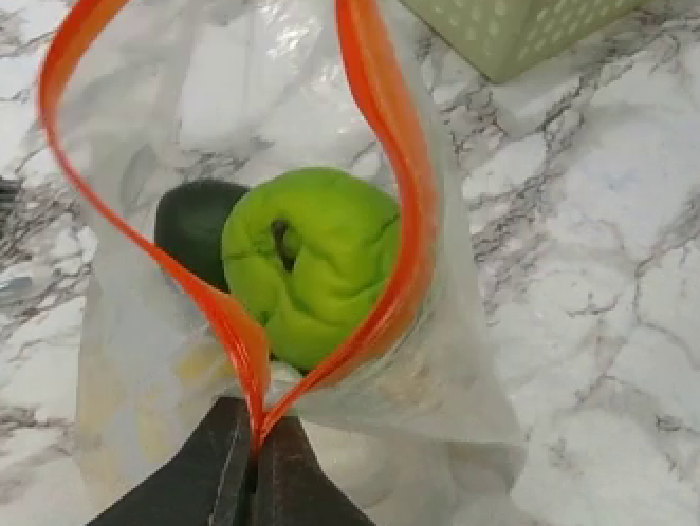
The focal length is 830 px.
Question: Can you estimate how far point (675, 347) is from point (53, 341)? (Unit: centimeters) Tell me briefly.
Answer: From point (53, 341) to point (675, 347) it is 32.3 centimeters.

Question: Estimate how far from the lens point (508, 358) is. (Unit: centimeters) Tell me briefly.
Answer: The range from the camera to point (508, 358) is 43.2 centimeters.

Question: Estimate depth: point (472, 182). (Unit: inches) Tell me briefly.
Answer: Measured from the camera, point (472, 182) is 19.4 inches away.

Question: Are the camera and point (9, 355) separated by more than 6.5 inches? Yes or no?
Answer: yes

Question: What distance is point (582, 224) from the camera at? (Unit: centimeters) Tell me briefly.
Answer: From where the picture was taken, point (582, 224) is about 48.5 centimeters away.

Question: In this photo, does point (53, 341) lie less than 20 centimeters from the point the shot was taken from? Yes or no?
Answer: no

